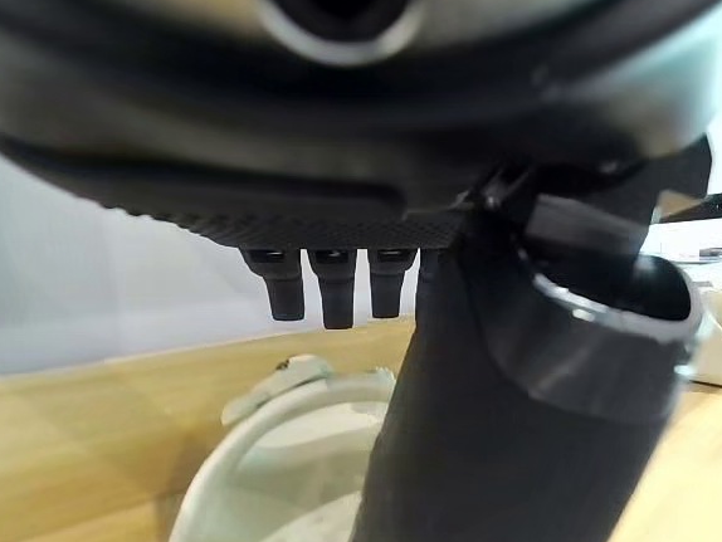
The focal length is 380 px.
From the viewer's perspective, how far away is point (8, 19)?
0.047 meters

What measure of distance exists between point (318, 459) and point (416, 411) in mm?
99

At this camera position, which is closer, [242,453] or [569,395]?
[569,395]

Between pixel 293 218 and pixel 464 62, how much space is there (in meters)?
0.040

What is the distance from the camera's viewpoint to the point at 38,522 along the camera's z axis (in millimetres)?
166

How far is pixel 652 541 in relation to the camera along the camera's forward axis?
0.128 m

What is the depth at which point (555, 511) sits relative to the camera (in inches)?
2.32

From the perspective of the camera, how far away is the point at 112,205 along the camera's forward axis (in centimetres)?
6.7

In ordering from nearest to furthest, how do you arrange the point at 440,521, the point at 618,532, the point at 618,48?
the point at 618,48
the point at 440,521
the point at 618,532

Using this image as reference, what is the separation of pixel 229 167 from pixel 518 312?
47mm

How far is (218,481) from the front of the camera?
0.443ft

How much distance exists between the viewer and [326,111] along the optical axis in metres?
0.051

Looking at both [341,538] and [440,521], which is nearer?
[440,521]

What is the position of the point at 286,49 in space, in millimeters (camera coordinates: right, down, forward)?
(-9, -27, 48)

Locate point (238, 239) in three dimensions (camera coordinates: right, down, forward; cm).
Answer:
(-2.7, -0.7, 8.5)

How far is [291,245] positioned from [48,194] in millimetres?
195

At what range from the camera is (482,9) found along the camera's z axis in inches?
1.66

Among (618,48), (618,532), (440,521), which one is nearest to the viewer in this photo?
(618,48)

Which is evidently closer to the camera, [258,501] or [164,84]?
[164,84]

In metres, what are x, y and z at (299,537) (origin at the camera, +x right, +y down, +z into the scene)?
(-0.023, 0.102, 0.143)

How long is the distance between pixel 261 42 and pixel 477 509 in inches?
2.99

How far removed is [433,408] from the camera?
62 millimetres
